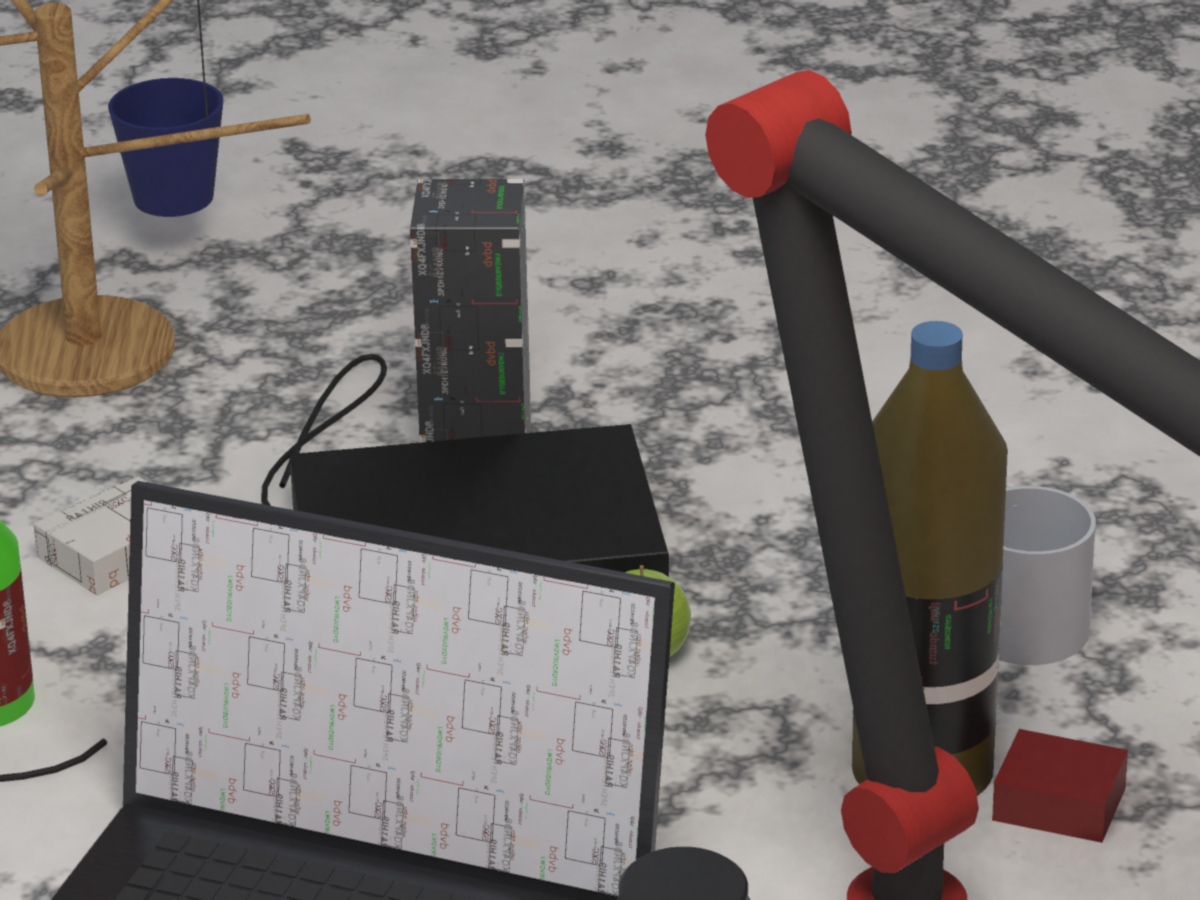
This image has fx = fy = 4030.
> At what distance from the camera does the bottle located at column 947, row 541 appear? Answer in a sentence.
The image puts the bottle located at column 947, row 541 at a depth of 2.36 meters.
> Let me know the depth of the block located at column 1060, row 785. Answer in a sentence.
The camera is separated from the block located at column 1060, row 785 by 2.43 meters.
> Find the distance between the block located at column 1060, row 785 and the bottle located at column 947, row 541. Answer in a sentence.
From the block located at column 1060, row 785 to the bottle located at column 947, row 541 it is 0.18 meters.
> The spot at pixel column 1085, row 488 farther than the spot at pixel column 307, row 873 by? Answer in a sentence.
In this image, the spot at pixel column 1085, row 488 is behind the spot at pixel column 307, row 873 by roughly 0.38 meters.
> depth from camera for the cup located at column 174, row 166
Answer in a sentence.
The camera's distance to the cup located at column 174, row 166 comes out to 2.99 meters.
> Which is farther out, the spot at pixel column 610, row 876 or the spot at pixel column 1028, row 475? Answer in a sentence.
When the spot at pixel column 610, row 876 and the spot at pixel column 1028, row 475 are compared by camera distance, the farther is the spot at pixel column 1028, row 475.
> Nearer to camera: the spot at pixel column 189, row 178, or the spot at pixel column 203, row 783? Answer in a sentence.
Looking at the spot at pixel column 189, row 178 and the spot at pixel column 203, row 783, the camera sits closer to the spot at pixel column 203, row 783.
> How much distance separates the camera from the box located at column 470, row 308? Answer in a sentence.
The image puts the box located at column 470, row 308 at a depth of 2.72 meters.
